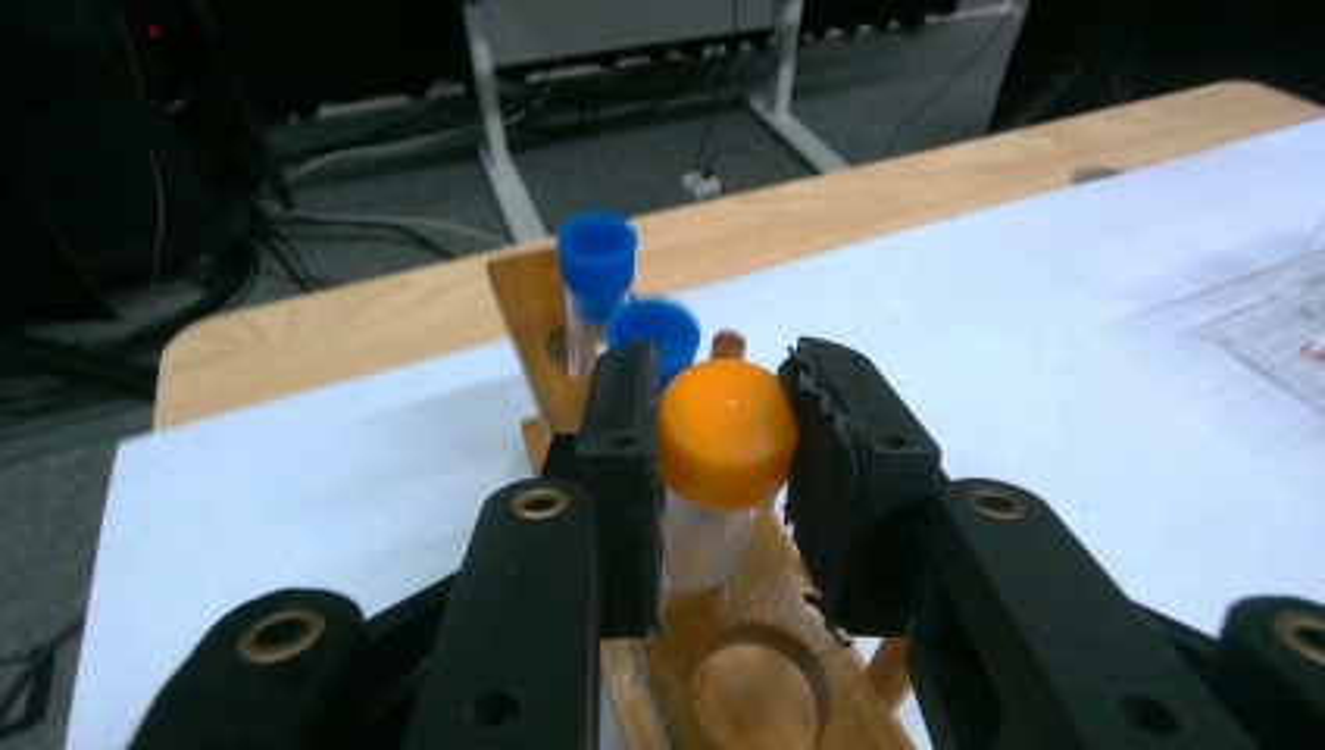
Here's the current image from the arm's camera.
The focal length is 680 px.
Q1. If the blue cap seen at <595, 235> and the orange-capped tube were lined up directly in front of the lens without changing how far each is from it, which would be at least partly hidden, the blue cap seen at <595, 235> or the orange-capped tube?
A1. The blue cap

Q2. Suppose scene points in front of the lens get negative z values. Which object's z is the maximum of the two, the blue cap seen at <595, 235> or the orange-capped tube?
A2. The orange-capped tube

